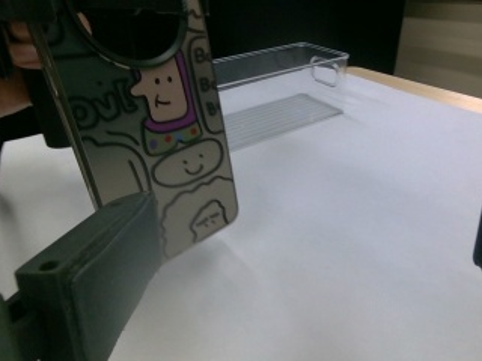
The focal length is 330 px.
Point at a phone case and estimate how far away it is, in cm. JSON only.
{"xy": [140, 109], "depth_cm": 15.8}
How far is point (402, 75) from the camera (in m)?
1.679
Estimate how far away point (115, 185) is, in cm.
15.5
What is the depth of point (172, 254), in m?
0.186
